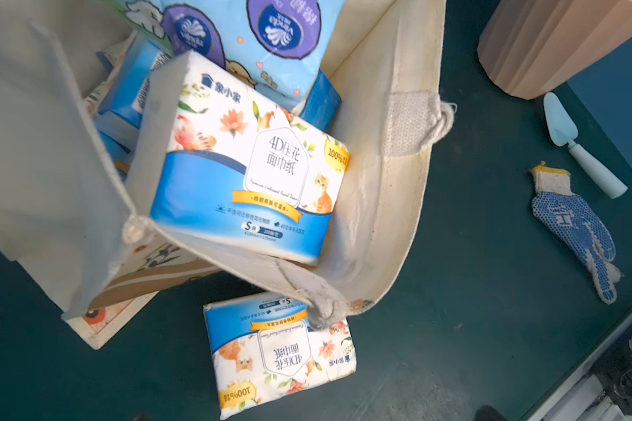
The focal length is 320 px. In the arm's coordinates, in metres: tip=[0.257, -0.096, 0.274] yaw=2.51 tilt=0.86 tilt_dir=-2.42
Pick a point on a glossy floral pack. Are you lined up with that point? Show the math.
Glossy floral pack: pixel (273, 358)
Spot straight below the gripper: (258, 373)
Error right in the image ≈ 0.012 m
Error up in the image ≈ 0.011 m
Image right, in the arm's axes = (cos(yaw), sin(yaw)) = (cos(2.51), sin(2.51)) = (-0.807, 0.590)
Image up, in the arm's axes = (-sin(yaw), cos(yaw)) = (-0.590, -0.807)
Move = error right × image right + error up × image up = 0.012 × (-0.807, 0.590) + 0.011 × (-0.590, -0.807) = (-0.016, -0.002) m
New position = tip + move = (0.257, -0.096) + (-0.016, -0.002) = (0.241, -0.098) m
Distance to move = √((-0.016)² + (-0.002)²) = 0.016 m
Lined up (within 0.02 m)? 0.016 < 0.02, so yes
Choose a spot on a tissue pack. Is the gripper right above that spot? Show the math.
Tissue pack: pixel (247, 170)
Spot straight below the gripper: (258, 373)
Error right in the image ≈ -0.023 m
Error up in the image ≈ 0.099 m
Image right, in the arm's axes = (cos(yaw), sin(yaw)) = (cos(2.51), sin(2.51)) = (-0.807, 0.590)
Image up, in the arm's axes = (-sin(yaw), cos(yaw)) = (-0.590, -0.807)
Move = error right × image right + error up × image up = -0.023 × (-0.807, 0.590) + 0.099 × (-0.590, -0.807) = (-0.040, -0.093) m
New position = tip + move = (0.257, -0.096) + (-0.040, -0.093) = (0.217, -0.189) m
Distance to move = √((-0.040)² + (-0.093)²) = 0.101 m
Lined up (within 0.02 m)? 0.101 ≥ 0.02, so no
